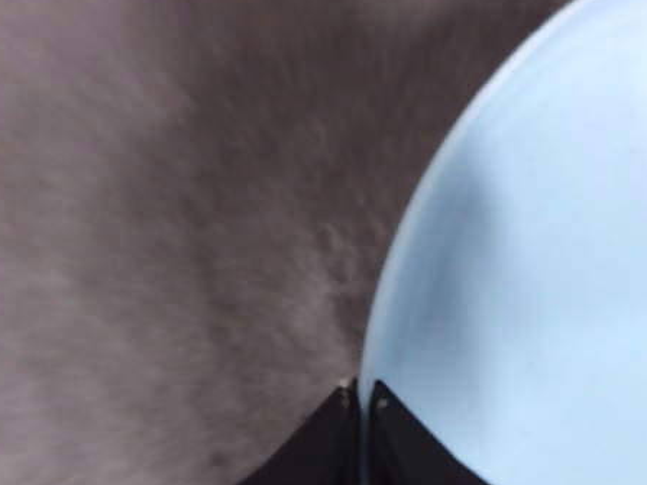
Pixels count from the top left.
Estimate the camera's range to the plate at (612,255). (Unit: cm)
Roughly 17.1 centimeters

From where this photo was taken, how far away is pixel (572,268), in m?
Roughly 0.168 meters

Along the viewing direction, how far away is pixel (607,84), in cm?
Roughly 15.8 centimeters

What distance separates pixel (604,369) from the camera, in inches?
Roughly 6.9 inches

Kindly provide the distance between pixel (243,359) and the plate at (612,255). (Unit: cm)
Roughly 11.1 centimeters

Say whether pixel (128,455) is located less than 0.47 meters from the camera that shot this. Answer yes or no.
Yes

